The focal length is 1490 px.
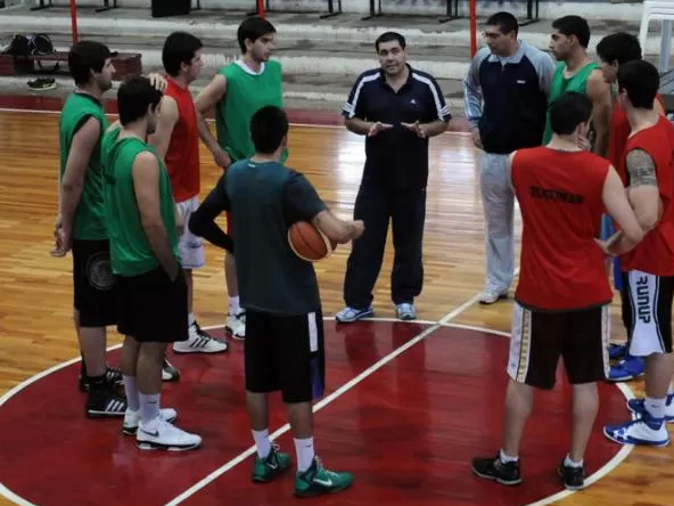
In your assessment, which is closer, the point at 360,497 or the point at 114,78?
the point at 360,497

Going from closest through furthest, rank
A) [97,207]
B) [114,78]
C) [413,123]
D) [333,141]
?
[97,207]
[413,123]
[333,141]
[114,78]

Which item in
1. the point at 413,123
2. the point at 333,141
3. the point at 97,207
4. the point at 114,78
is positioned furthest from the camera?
the point at 114,78

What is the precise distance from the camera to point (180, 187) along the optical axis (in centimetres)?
788

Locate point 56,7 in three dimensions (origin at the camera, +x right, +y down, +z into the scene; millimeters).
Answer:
(-3956, -3463, 21231)

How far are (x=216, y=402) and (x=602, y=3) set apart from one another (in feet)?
38.0

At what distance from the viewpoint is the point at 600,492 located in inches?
244

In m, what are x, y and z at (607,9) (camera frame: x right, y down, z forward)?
(3.20, -2.88, 17.52)

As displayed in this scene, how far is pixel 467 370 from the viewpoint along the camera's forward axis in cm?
773

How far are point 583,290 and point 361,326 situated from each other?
2.81 meters

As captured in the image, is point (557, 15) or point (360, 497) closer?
point (360, 497)

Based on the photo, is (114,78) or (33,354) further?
(114,78)

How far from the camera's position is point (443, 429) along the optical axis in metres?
6.98

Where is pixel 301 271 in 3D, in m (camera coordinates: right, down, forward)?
(-0.14, 0.08, 6.02)

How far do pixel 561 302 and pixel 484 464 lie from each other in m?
0.91

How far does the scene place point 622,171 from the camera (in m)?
6.96

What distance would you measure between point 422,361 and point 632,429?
1.50 metres

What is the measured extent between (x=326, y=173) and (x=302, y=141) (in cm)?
149

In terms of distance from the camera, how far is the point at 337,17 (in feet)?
62.6

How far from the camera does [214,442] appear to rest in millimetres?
6958

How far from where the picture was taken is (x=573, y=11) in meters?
17.5

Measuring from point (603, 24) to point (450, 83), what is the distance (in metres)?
2.47

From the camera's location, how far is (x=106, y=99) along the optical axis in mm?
16846
